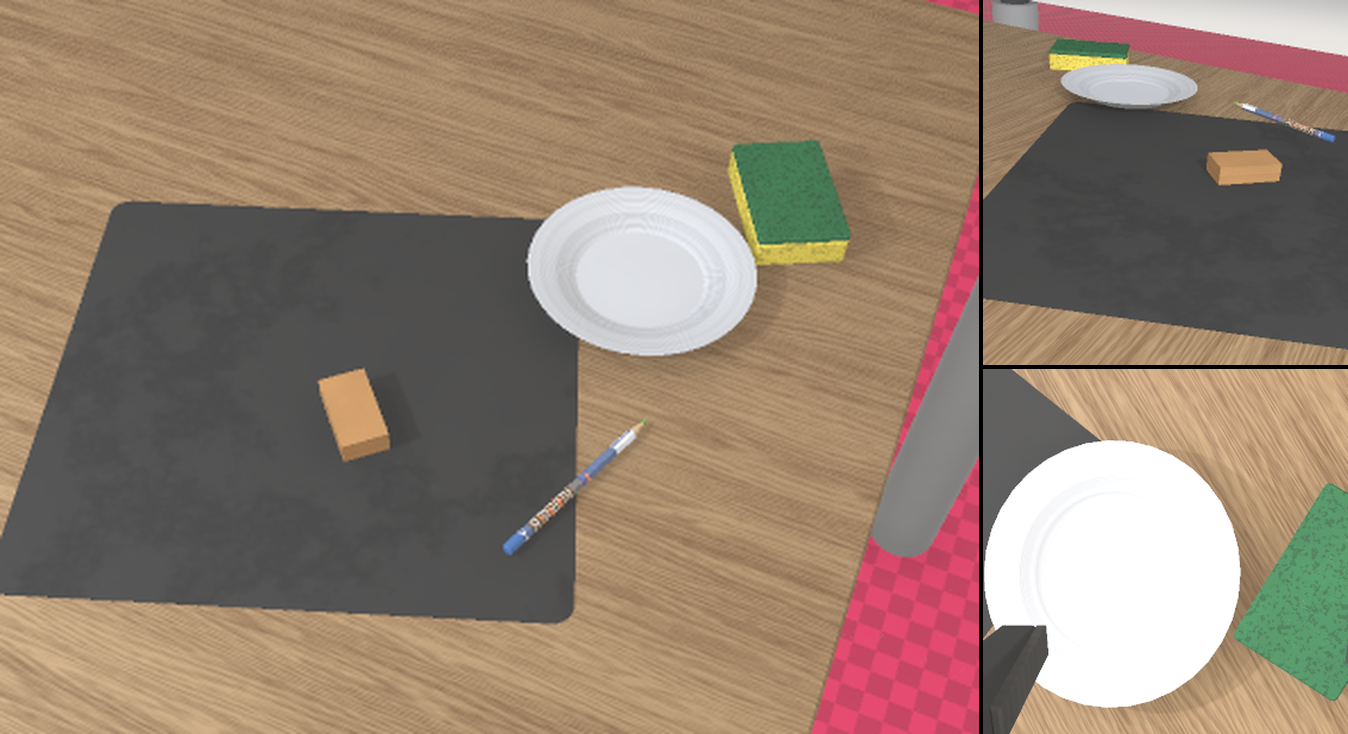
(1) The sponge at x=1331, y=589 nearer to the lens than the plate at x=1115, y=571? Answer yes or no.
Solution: yes
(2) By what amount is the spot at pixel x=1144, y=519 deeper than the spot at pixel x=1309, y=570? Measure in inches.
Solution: 1.9 in
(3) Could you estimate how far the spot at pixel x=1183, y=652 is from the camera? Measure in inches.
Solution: 14.0 in
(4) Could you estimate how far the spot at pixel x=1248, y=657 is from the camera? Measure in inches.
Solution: 14.1 in
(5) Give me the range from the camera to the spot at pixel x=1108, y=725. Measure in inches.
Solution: 14.9 in
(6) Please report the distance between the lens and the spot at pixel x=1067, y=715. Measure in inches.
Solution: 15.1 in
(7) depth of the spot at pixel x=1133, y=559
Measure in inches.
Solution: 14.8 in
